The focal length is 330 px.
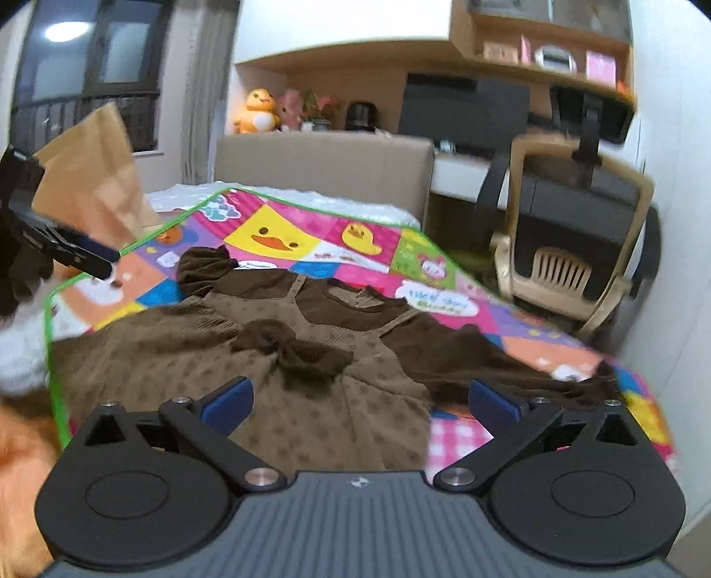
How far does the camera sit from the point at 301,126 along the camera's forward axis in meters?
1.878

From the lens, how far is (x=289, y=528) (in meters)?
0.044

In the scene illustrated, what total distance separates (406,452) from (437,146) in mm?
1560

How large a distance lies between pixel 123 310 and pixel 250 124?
1.976 m

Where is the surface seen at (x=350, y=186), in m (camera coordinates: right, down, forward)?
(-0.056, -0.547, 1.499)

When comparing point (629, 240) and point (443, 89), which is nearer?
point (629, 240)

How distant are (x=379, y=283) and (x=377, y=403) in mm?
323

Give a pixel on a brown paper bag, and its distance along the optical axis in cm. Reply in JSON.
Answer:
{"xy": [93, 178], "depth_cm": 43.6}

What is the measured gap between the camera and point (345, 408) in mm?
285

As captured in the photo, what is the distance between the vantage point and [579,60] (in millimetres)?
1153

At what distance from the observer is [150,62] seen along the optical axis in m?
1.826

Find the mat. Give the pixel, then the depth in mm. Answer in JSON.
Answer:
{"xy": [276, 236], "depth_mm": 791}

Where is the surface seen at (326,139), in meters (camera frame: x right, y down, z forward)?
(-0.178, -0.811, 1.506)

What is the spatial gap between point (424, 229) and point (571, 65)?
1302 mm

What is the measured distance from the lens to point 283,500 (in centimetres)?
5.1

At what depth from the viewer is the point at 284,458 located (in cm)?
23.9

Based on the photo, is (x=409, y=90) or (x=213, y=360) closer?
(x=213, y=360)

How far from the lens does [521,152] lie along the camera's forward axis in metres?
0.820

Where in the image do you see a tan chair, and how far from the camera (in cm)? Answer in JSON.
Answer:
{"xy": [569, 267], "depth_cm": 88.5}

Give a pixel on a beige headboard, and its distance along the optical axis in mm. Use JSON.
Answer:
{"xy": [320, 165], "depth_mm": 1548}
